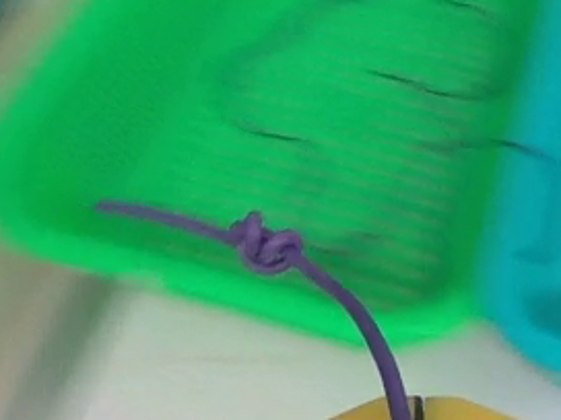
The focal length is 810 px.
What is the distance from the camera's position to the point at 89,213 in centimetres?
46.6

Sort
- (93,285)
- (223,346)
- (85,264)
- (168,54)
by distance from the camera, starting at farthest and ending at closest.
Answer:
(168,54), (93,285), (223,346), (85,264)

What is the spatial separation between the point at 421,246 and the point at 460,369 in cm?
7.5

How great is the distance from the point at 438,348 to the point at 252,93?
0.211m

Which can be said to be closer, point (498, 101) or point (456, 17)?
point (498, 101)

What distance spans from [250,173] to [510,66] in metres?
0.186

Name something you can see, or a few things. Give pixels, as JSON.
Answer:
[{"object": "thin purple cable", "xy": [368, 338]}, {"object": "small knot", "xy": [269, 246]}]

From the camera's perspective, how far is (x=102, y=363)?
44.7 cm

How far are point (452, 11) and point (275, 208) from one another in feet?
0.656

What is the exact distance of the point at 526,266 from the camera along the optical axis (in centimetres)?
32.6

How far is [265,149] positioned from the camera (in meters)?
0.508

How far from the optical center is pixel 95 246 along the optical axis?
14.98 inches

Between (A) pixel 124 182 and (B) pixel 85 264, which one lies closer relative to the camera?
(B) pixel 85 264

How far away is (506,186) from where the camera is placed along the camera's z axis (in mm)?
346

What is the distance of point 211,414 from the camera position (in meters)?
0.422

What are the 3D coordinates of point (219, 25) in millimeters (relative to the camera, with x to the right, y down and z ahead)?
(-41, -128, 565)

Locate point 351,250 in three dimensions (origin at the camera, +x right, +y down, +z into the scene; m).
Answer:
(0.041, 0.022, 0.460)

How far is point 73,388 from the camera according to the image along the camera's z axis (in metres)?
0.444
